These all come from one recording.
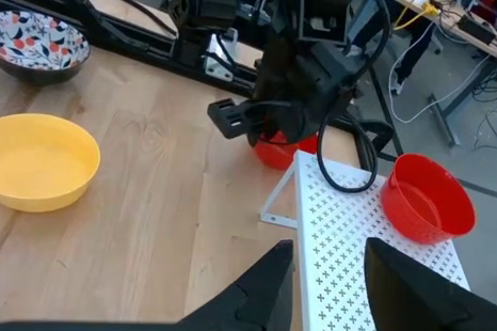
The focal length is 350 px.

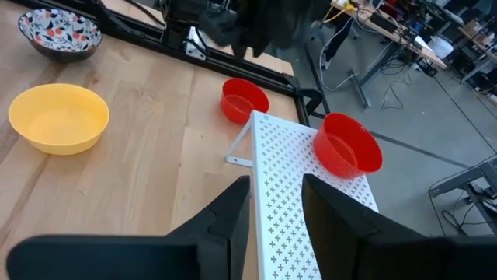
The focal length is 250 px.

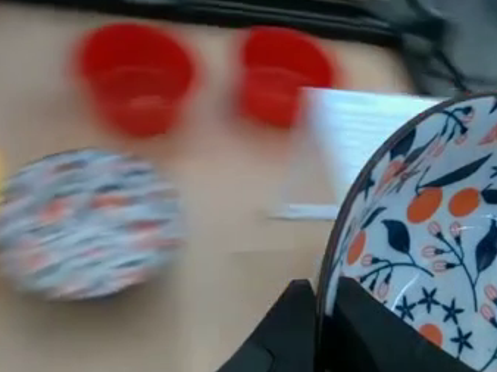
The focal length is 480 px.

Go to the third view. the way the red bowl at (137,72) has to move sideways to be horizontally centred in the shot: right.
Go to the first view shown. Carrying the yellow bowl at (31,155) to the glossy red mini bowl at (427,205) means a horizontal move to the right in the frame.
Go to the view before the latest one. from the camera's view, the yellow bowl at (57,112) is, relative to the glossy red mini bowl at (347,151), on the left.
